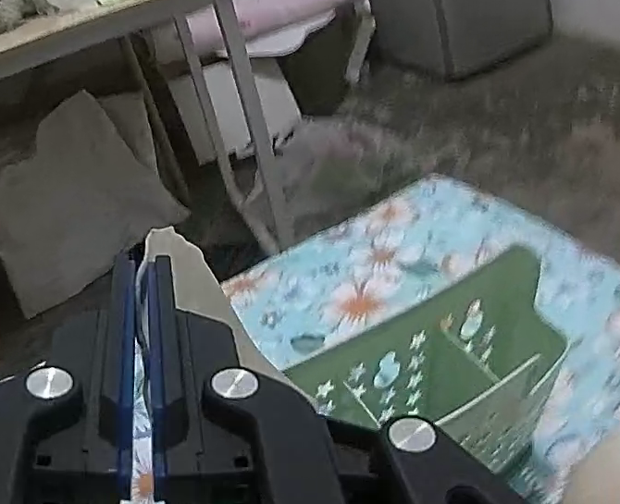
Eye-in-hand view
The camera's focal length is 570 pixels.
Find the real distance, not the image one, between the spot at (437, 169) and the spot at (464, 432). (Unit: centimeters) about 142.3 cm
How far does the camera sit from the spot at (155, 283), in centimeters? about 11.5 cm
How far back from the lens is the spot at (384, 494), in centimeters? about 7.6 cm
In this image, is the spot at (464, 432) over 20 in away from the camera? nope
